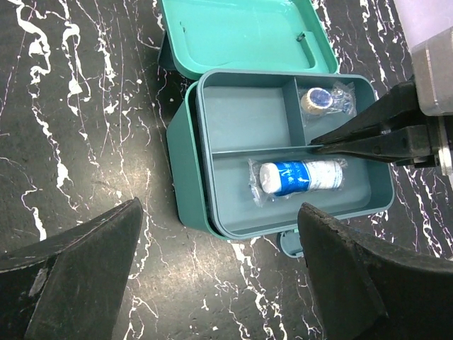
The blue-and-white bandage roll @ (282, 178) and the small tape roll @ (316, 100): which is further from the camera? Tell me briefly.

Farther: the small tape roll

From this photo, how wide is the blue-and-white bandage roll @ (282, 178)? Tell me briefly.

About 1.1 inches.

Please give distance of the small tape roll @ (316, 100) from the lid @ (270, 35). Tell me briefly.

About 5.2 inches apart.

